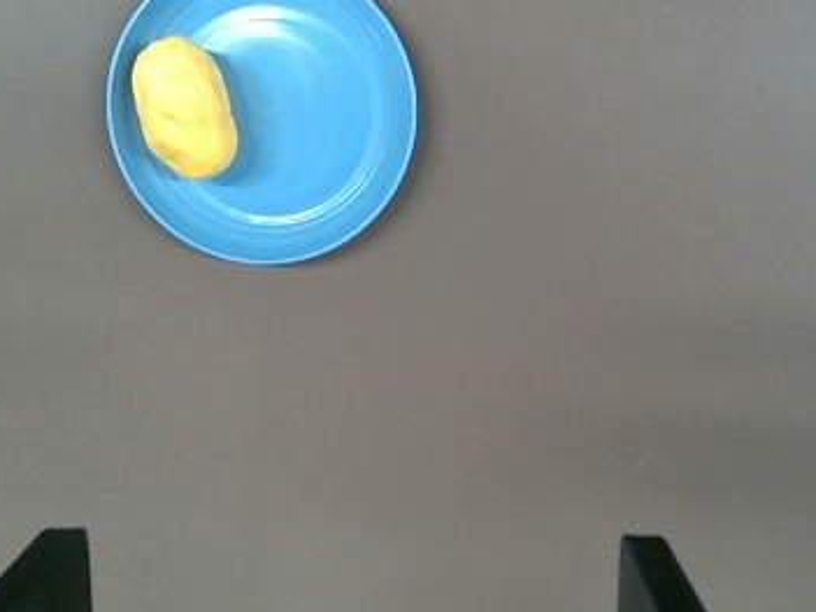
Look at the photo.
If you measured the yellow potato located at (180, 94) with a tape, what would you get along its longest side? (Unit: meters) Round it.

About 0.09 meters, I think.

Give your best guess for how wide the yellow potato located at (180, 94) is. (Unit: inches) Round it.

Looks like 2 inches.

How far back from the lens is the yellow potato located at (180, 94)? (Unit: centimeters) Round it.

About 54 centimeters from the camera.

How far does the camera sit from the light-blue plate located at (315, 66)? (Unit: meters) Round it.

It's roughly 0.59 meters from the lens.

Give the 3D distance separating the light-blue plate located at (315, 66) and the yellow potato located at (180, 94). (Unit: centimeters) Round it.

approx 9 centimeters

